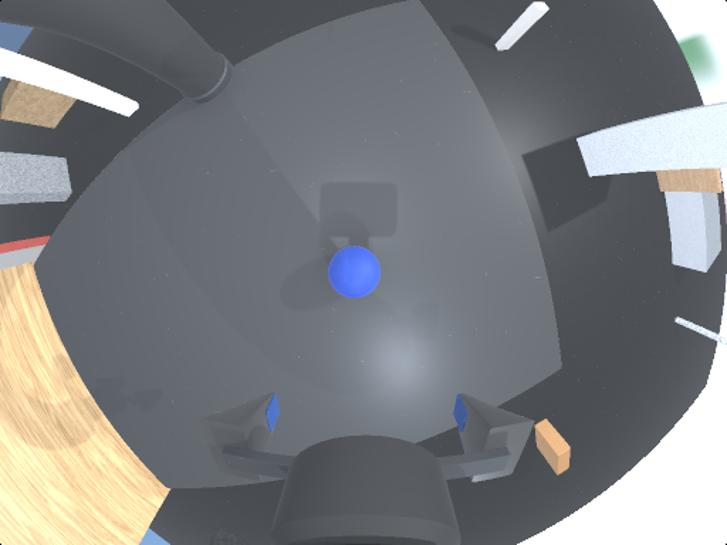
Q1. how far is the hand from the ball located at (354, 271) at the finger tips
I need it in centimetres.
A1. 20.1 cm

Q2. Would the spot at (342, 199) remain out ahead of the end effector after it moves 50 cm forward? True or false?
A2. False

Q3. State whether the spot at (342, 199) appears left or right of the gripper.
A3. Left

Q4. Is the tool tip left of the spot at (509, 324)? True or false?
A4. True

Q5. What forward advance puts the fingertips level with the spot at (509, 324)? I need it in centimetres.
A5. 27.2 cm

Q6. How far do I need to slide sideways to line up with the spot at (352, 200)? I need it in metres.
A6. 0.020 m left

